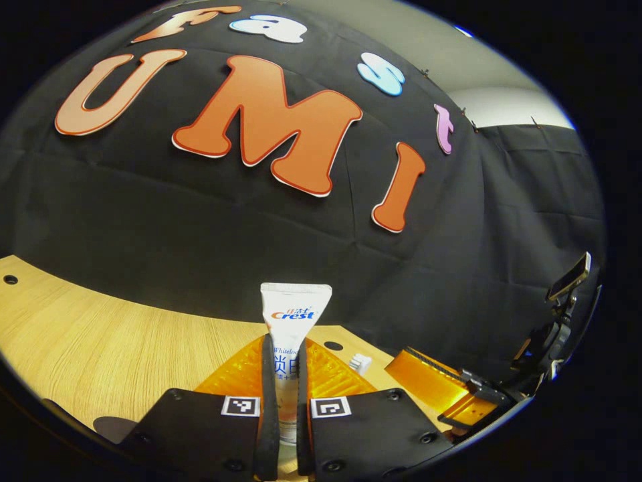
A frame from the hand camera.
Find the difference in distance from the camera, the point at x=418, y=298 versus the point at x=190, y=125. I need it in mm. About 552 millimeters.
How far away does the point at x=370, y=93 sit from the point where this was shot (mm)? About 520 millimeters.
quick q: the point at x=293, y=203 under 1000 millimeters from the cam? Yep.
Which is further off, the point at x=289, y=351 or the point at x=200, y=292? The point at x=200, y=292.
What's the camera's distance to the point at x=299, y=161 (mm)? About 467 millimeters.
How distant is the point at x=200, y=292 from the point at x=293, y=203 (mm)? About 332 millimeters.
